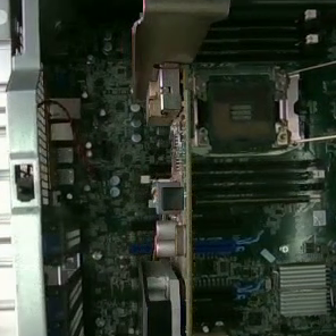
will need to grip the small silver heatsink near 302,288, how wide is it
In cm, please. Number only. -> 4.2
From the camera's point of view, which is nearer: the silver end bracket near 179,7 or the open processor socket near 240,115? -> silver end bracket
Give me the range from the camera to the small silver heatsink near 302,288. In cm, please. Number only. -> 39.5
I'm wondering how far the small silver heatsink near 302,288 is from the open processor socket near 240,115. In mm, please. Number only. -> 163
